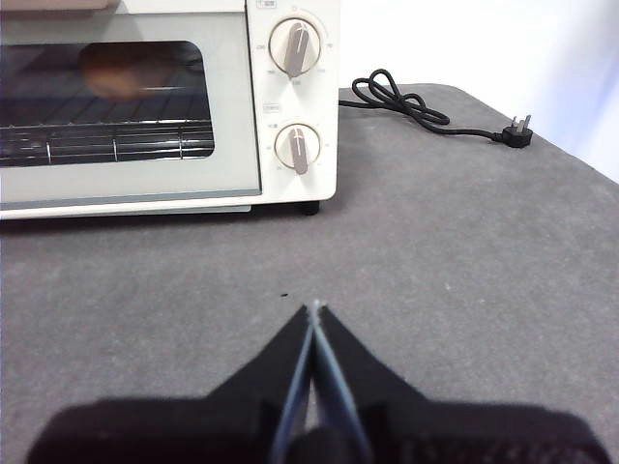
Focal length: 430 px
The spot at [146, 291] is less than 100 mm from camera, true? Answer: No
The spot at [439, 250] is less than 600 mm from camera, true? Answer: Yes
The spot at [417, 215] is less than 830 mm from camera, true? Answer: Yes
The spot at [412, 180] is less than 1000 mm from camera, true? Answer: Yes
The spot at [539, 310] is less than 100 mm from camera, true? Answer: No
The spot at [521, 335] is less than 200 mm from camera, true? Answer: No
